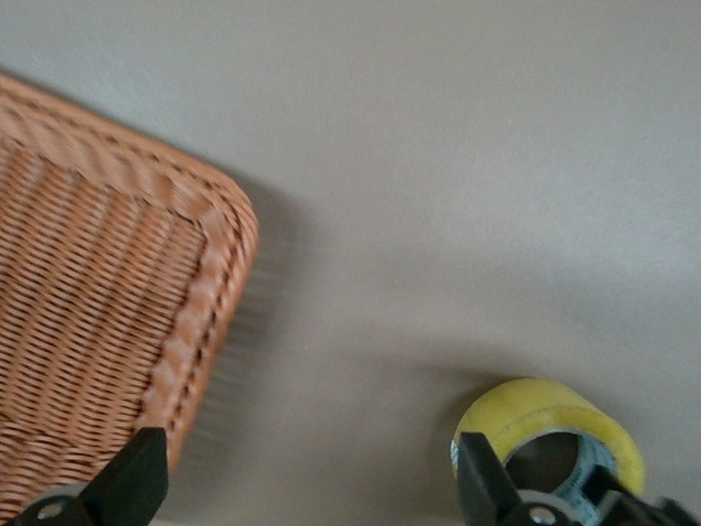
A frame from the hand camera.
Seen from the camera, the surface at 275,260 lies at a depth of 0.323 meters.
Seen from the camera, the surface at 512,44 lies at a depth of 0.315 meters.
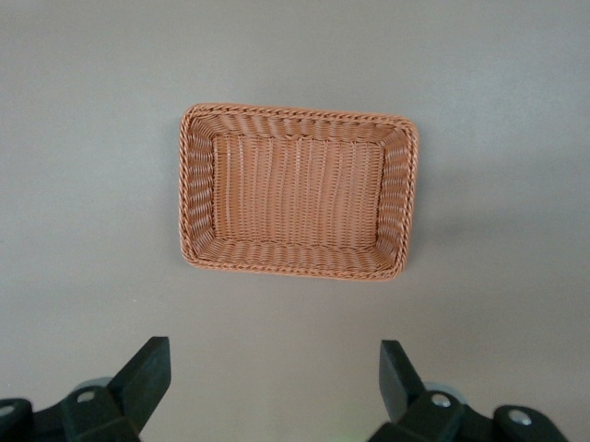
Seen from the camera, the surface at 456,357 lies at a depth of 0.630 meters.
Seen from the camera, the surface at 286,112 lies at a depth of 0.509 meters.
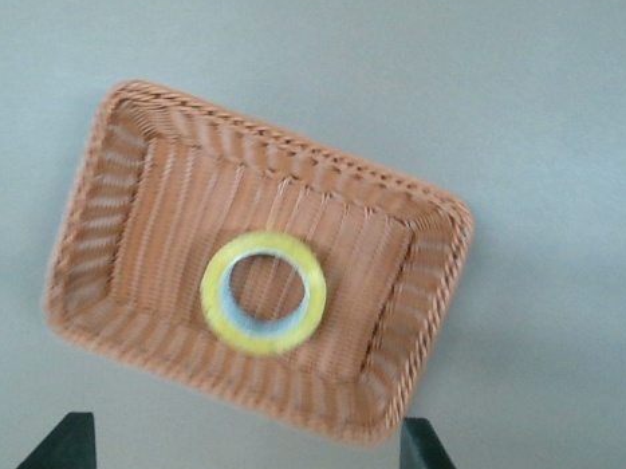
Seen from the camera, the surface at 3,354 lies at a depth of 0.519 meters.
Seen from the camera, the surface at 503,213 lies at a depth of 0.522 meters.
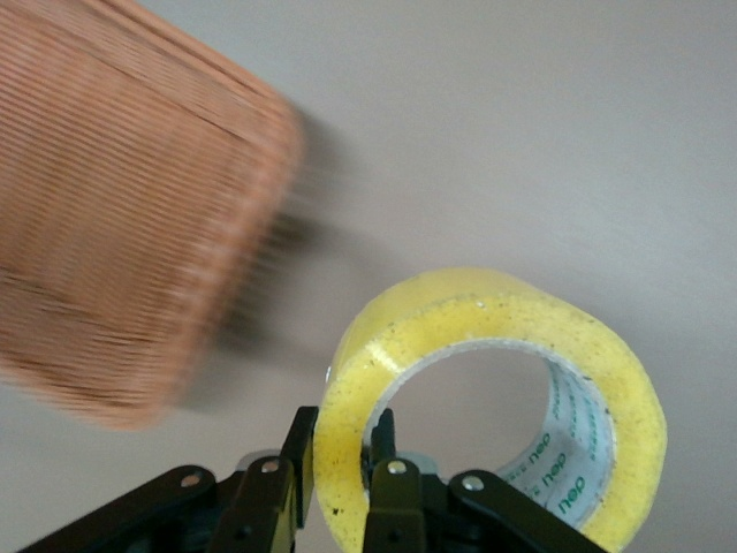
Seen from the camera, the surface at 538,52 lies at a depth of 0.297 meters.
Seen from the camera, the surface at 475,145 lies at a depth of 0.309 meters.
